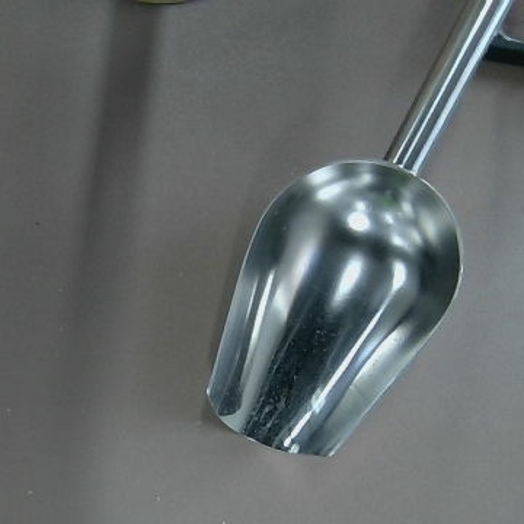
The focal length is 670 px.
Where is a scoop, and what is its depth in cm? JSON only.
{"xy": [338, 325], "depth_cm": 32.5}
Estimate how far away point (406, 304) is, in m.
0.32
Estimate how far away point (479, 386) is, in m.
0.35
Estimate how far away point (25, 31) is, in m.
0.34
